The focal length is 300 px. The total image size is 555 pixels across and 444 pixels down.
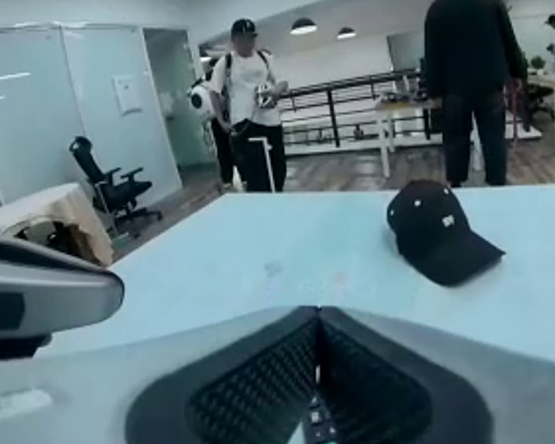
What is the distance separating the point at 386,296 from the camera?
451 millimetres

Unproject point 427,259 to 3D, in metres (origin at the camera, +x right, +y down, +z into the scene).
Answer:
(0.244, 0.069, 0.461)

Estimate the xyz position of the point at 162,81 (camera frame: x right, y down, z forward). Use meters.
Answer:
(-1.838, -2.096, 4.204)

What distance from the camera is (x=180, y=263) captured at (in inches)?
28.11

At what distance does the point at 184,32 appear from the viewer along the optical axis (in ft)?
12.98

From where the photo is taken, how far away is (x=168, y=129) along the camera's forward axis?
4.58 metres

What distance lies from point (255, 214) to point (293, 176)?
277.6 centimetres

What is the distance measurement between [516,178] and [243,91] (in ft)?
7.89

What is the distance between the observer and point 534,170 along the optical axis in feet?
6.92

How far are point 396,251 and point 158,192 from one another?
12.778ft

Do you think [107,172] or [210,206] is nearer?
[210,206]

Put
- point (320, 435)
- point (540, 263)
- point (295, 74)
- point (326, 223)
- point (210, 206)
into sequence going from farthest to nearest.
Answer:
point (295, 74), point (210, 206), point (326, 223), point (540, 263), point (320, 435)

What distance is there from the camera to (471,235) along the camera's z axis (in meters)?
0.45

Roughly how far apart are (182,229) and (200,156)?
4239 mm

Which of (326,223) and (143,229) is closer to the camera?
(326,223)

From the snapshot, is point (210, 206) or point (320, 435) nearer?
point (320, 435)

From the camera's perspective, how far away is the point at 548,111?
3388 mm

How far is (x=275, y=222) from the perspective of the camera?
2.650ft

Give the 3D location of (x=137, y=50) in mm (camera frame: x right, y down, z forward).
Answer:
(-1908, -2145, 3352)

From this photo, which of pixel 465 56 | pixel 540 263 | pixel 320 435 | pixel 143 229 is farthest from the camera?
pixel 143 229

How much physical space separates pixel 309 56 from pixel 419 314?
8.05 meters

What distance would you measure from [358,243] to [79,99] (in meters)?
3.59

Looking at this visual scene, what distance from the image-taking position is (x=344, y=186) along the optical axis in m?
2.93
